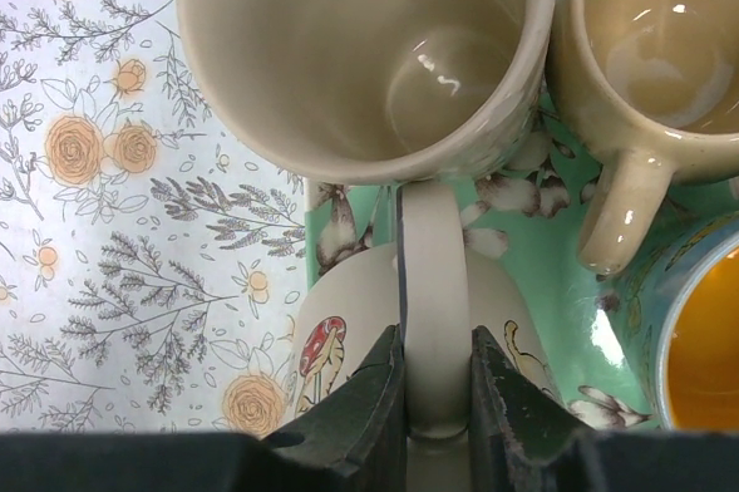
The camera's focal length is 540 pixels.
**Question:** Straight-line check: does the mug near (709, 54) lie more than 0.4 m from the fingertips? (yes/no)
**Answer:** no

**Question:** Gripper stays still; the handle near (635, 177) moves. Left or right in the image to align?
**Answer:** left

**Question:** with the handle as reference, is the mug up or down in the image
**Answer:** up

